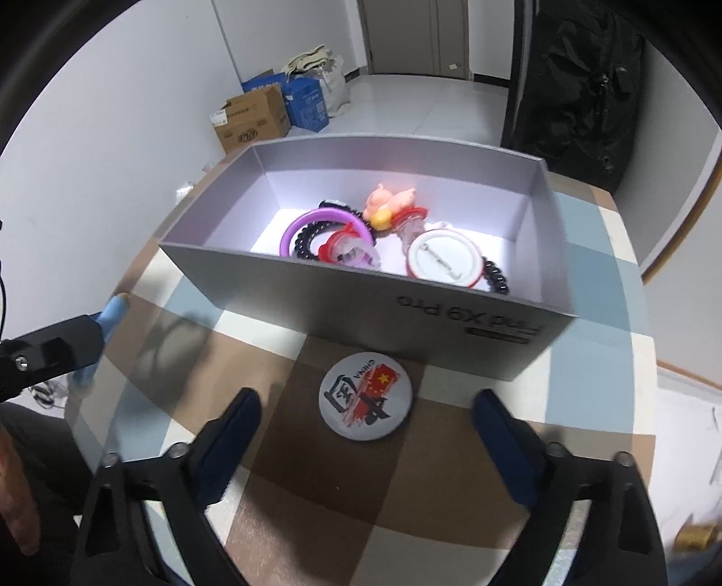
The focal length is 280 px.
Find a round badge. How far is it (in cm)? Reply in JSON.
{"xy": [364, 395], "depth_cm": 11.9}
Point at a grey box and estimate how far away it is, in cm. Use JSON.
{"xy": [490, 192], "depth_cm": 13.5}
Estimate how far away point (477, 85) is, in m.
1.456
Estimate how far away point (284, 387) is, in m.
0.131
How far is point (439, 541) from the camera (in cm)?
8.6
